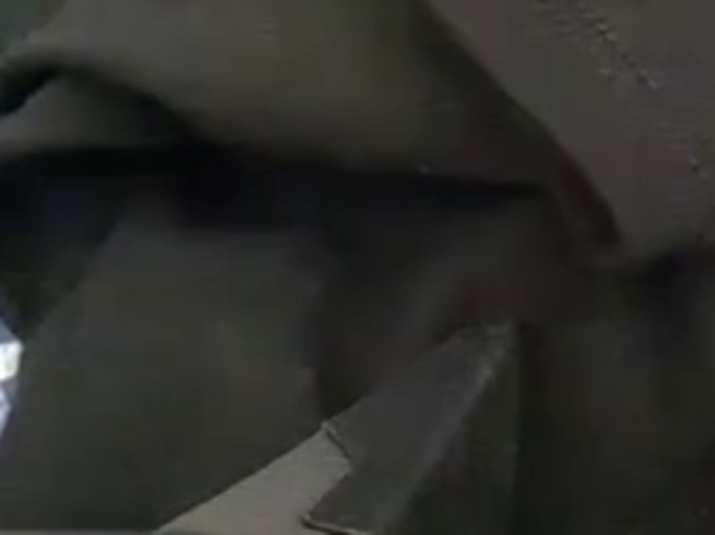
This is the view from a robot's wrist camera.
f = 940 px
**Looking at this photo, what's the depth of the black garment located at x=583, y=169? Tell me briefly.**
11.4 centimeters.

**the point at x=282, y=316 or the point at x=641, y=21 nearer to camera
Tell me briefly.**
That's the point at x=641, y=21.

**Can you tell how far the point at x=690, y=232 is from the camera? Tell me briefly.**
About 11.1 centimeters.

